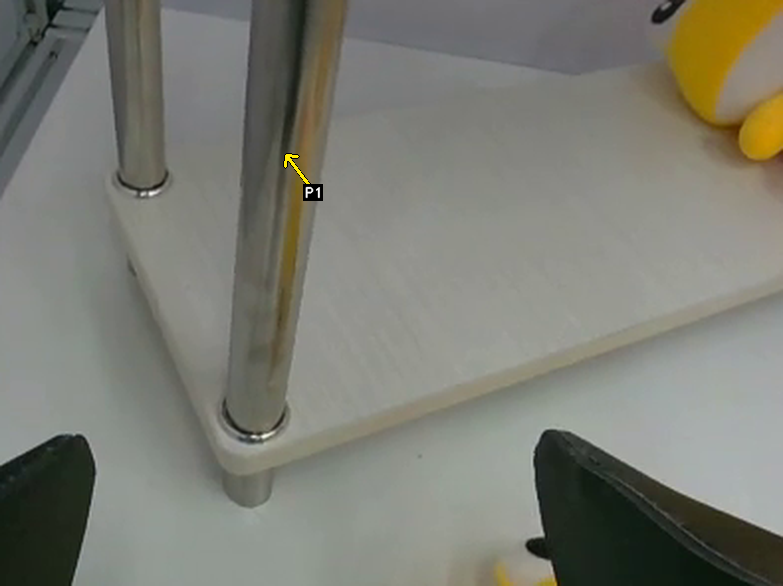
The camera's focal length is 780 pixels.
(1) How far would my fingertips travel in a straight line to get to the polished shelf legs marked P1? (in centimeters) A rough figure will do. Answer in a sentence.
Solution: From the fingertips, the distance to the polished shelf legs marked P1 comes to 10 cm.
